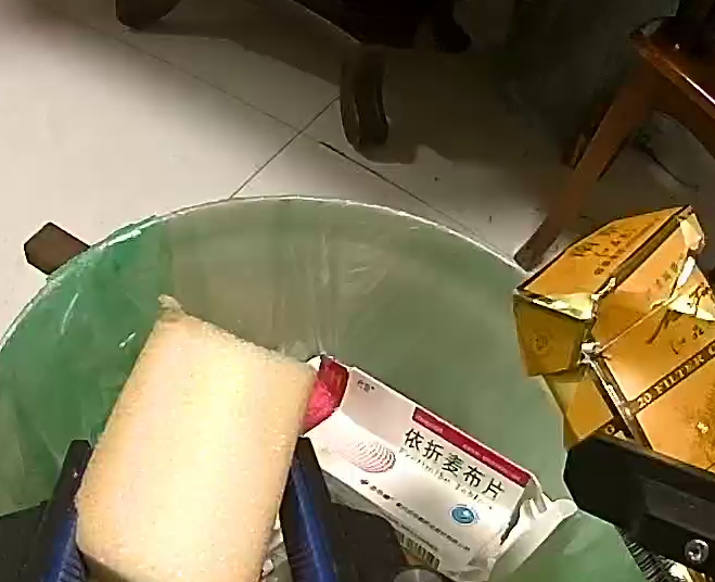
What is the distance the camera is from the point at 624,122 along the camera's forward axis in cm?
83.4

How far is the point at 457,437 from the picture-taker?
0.918ft

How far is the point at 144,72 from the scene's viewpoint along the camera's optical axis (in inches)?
42.24

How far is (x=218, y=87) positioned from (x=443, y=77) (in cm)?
49.3

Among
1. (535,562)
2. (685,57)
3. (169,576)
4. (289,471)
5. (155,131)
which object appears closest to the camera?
(169,576)

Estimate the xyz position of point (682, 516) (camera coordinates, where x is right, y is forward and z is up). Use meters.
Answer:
(0.065, 0.112, -0.041)

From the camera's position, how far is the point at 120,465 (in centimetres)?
9.6

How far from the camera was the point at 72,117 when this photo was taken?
956 mm

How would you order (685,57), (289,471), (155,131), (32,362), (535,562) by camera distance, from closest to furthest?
1. (289,471)
2. (32,362)
3. (535,562)
4. (685,57)
5. (155,131)

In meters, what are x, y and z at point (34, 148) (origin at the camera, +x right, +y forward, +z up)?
(-0.474, 0.894, 0.217)

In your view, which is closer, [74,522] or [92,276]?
[74,522]

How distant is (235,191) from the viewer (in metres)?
0.954

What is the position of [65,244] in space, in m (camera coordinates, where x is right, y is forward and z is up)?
(-0.244, 0.523, 0.040)

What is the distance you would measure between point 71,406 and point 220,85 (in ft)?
3.181

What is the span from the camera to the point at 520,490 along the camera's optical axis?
0.266 meters

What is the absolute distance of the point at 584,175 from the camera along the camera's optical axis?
912mm

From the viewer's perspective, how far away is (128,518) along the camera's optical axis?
0.090 m

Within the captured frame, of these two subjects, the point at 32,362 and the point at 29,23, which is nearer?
the point at 32,362

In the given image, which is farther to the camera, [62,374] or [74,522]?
[62,374]

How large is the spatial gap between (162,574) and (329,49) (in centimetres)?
129.4

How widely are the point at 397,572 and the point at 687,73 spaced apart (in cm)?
86.5

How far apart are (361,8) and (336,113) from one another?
19.4 cm

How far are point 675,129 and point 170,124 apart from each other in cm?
116.3
